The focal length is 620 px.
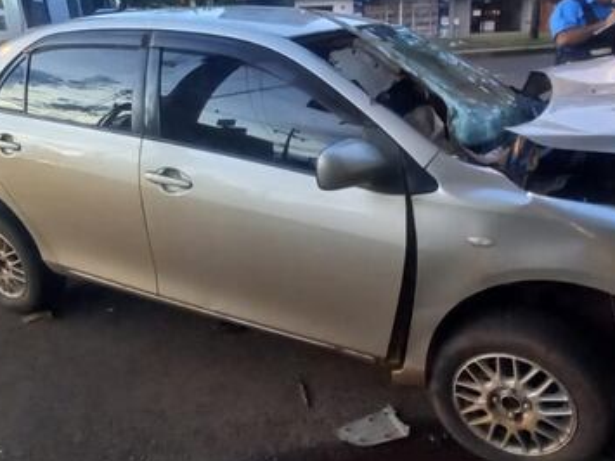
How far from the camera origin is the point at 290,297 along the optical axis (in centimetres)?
264

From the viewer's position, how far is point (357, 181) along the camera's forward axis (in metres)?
2.19

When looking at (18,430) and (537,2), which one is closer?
(18,430)

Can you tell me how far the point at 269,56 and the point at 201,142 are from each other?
479mm

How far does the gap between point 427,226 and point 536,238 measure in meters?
0.39

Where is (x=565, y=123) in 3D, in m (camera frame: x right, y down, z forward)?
(1.07, -0.44, 2.49)

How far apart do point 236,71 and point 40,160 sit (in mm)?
1194

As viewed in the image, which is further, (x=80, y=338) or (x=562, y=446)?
(x=80, y=338)

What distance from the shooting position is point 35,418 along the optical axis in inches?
117

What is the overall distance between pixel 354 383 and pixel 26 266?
78.4 inches

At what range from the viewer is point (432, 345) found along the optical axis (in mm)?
2485

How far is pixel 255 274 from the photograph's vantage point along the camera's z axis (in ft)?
8.80

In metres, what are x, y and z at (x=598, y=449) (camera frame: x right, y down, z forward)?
(1.10, 0.82, 2.29)

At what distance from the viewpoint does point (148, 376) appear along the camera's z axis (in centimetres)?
322

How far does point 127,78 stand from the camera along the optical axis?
2.96 metres

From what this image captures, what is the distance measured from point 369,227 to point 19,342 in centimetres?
234

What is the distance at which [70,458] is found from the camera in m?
2.71

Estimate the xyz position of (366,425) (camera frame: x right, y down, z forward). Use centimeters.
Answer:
(27, 88, 279)

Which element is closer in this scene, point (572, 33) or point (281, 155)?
point (281, 155)

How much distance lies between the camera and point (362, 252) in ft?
7.83

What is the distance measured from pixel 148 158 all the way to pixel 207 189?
36cm

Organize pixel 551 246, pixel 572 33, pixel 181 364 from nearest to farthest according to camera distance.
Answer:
pixel 551 246 → pixel 181 364 → pixel 572 33

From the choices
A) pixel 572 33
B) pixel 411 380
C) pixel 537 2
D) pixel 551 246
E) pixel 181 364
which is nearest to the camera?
pixel 551 246
